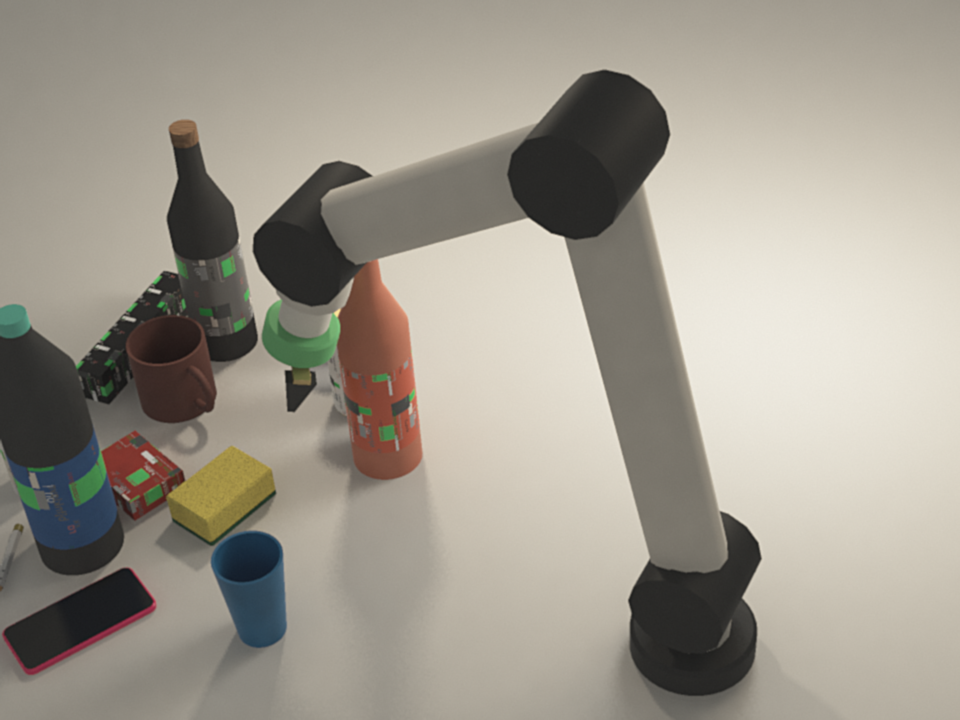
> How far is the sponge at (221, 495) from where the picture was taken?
Its depth is about 1.70 meters.
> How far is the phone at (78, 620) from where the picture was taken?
Its depth is about 1.62 meters.
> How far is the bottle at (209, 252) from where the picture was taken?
Its depth is about 1.82 meters.
